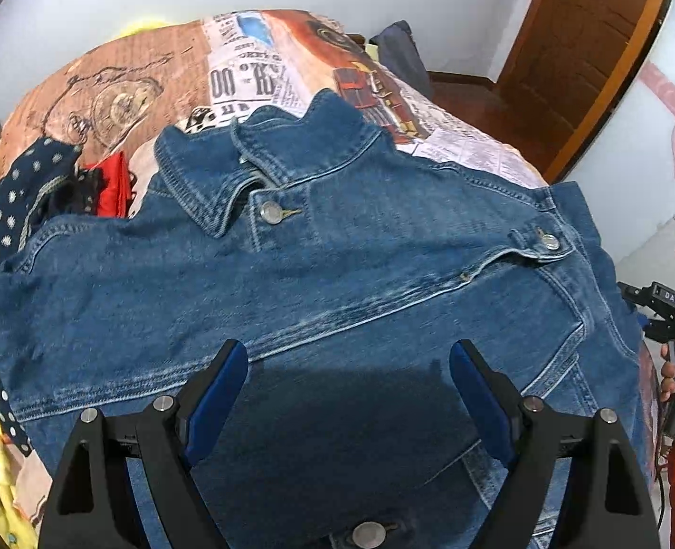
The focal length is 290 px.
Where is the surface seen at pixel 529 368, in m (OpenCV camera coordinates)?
(0.120, 0.060, 0.147)

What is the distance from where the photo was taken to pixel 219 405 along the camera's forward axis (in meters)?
0.08

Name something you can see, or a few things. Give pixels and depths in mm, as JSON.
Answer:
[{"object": "blue denim jacket", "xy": [348, 255], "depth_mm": 185}, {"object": "patterned bed cover", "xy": [253, 69], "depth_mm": 308}]

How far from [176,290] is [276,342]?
0.229 feet

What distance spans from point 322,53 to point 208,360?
0.50 metres

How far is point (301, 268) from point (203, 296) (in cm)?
6.2

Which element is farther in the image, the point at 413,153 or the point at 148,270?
the point at 413,153

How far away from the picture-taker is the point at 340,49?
0.43m

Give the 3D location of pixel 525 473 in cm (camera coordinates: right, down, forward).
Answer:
(4.2, 4.6, 4.4)

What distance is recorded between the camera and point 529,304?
173 mm

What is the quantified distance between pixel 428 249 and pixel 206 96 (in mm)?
309

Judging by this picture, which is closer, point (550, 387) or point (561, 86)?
point (550, 387)

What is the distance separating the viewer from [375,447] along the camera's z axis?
12.6cm

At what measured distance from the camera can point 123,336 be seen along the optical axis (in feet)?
0.45

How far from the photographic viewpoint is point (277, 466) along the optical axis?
0.383 ft

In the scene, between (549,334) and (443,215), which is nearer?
(549,334)

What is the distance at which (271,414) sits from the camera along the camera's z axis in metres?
0.13

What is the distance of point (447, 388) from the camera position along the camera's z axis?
0.14 m
